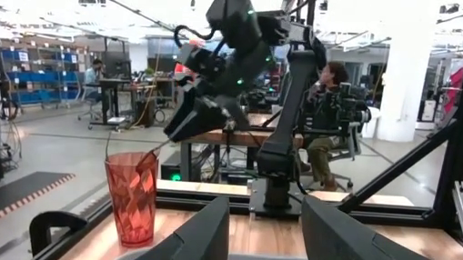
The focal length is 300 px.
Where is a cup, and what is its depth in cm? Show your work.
Location: (132, 166)
Opposite edges: (112, 199), (155, 199)
Apparent size = 155 - 112 = 43 px
Real size ≈ 7.1 cm
Distance from the camera = focal length · real size / apparent size = 300 · 7.1 / 43 = 49.5 cm
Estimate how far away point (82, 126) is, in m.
5.337
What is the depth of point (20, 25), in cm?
475.6
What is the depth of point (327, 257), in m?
0.082
